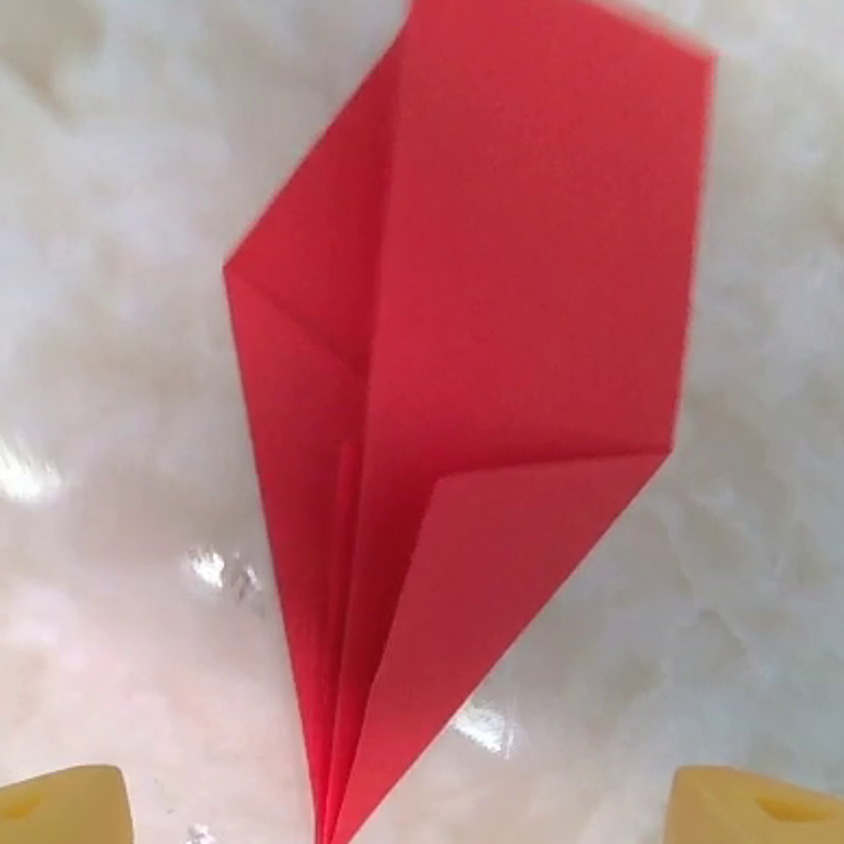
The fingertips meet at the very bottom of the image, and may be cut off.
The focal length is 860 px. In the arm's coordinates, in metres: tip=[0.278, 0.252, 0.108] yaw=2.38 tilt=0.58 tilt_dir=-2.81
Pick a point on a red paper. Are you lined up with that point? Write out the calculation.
Red paper: pixel (462, 288)
Where the gripper would land: (267, 670)
Error right in the image ≈ 0.043 m
Error up in the image ≈ 0.085 m
Image right, in the arm's axes = (cos(yaw), sin(yaw)) = (cos(2.38), sin(2.38)) = (-0.724, 0.690)
Image up, in the arm's axes = (-sin(yaw), cos(yaw)) = (-0.690, -0.724)
Move = error right × image right + error up × image up = 0.043 × (-0.724, 0.690) + 0.085 × (-0.690, -0.724) = (-0.090, -0.032) m
New position = tip + move = (0.278, 0.252) + (-0.090, -0.032) = (0.188, 0.220) m
Length of the move = √((-0.090)² + (-0.032)²) = 0.096 m
Lined up (within 0.02 m)? 0.096 ≥ 0.02, so no
